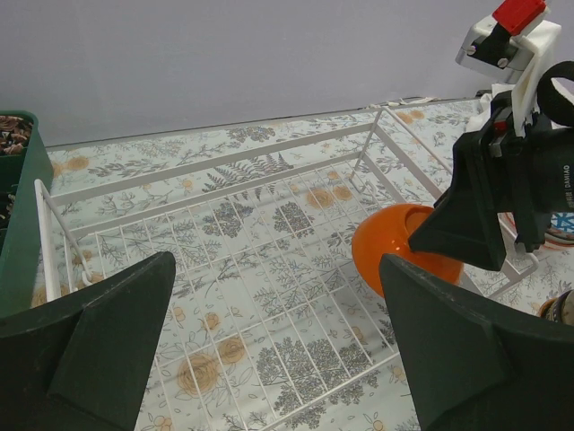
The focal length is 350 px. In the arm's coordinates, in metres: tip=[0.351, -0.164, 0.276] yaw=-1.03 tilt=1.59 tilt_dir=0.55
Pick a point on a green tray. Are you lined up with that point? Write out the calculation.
Green tray: pixel (27, 166)
Where the gripper would land if it went straight down: (239, 406)
Gap right in the picture ≈ -0.255 m
Gap up in the picture ≈ 0.206 m
Picture right, in the arm's axes = (cos(yaw), sin(yaw)) = (cos(-1.03), sin(-1.03)) = (0.515, -0.857)
Picture up, in the arm's axes = (-sin(yaw), cos(yaw)) = (0.857, 0.515)
Move = gap right * picture right + gap up * picture up = -0.255 * (0.515, -0.857) + 0.206 * (0.857, 0.515) = (0.045, 0.325) m
Goal = tip + move = (0.351, -0.164) + (0.045, 0.325) = (0.396, 0.161) m
Length of the move = sqrt(0.045^2 + 0.325^2) = 0.328 m
Lined up (within 0.02 m)? 0.328 >= 0.02, so no
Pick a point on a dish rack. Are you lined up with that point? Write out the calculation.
Dish rack: pixel (206, 376)
Where the gripper would land if it went straight down: (239, 406)
Gap right in the picture ≈ -0.035 m
Gap up in the picture ≈ 0.026 m
Picture right, in the arm's axes = (cos(yaw), sin(yaw)) = (cos(-1.03), sin(-1.03)) = (0.515, -0.857)
Picture up, in the arm's axes = (-sin(yaw), cos(yaw)) = (0.857, 0.515)
Move = gap right * picture right + gap up * picture up = -0.035 * (0.515, -0.857) + 0.026 * (0.857, 0.515) = (0.004, 0.043) m
Goal = tip + move = (0.351, -0.164) + (0.004, 0.043) = (0.355, -0.121) m
Length of the move = sqrt(0.004^2 + 0.043^2) = 0.043 m
Lined up (within 0.02 m)? 0.043 >= 0.02, so no
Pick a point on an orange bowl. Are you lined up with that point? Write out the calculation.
Orange bowl: pixel (383, 233)
Where the gripper would land if it went straight down: (239, 406)
Gap right in the picture ≈ 0.118 m
Gap up in the picture ≈ 0.127 m
Picture right, in the arm's axes = (cos(yaw), sin(yaw)) = (cos(-1.03), sin(-1.03)) = (0.515, -0.857)
Picture up, in the arm's axes = (-sin(yaw), cos(yaw)) = (0.857, 0.515)
Move = gap right * picture right + gap up * picture up = 0.118 * (0.515, -0.857) + 0.127 * (0.857, 0.515) = (0.170, -0.036) m
Goal = tip + move = (0.351, -0.164) + (0.170, -0.036) = (0.521, -0.200) m
Length of the move = sqrt(0.170^2 + (-0.036)^2) = 0.174 m
Lined up (within 0.02 m)? 0.174 >= 0.02, so no
